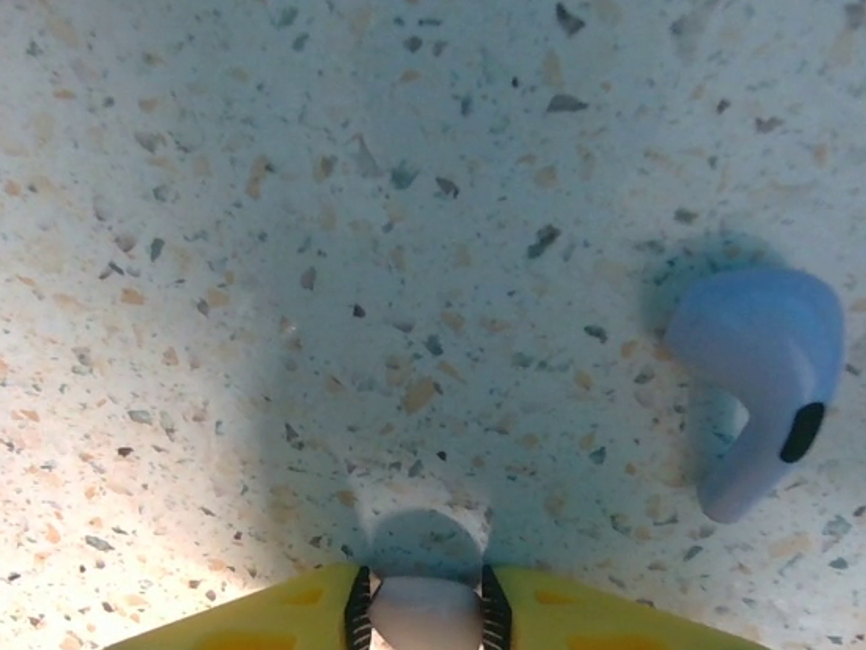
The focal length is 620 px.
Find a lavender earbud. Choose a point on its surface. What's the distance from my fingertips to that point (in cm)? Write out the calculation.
Where the fingertips would meet: pixel (425, 594), depth ≈ 9.3 cm
Lavender earbud: pixel (751, 383), depth ≈ 6.2 cm
Forward = object depth − fingertip depth = 6.2 − 9.3 = -3.1 cm
Right of the fingertips ≈ 3.3 cm
Down from the fingertips ≈ -3.3 cm
Straight-line distance = √(forward² + right² + down²) = √((-3.1)² + 3.3² + (-3.3)²) = 5.6 cm
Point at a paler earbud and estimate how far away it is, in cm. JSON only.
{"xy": [422, 631], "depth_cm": 8.3}
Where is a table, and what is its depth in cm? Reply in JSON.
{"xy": [225, 217], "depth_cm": 7.2}
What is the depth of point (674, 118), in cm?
6.2
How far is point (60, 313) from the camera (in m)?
0.080
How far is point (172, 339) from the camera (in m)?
0.080
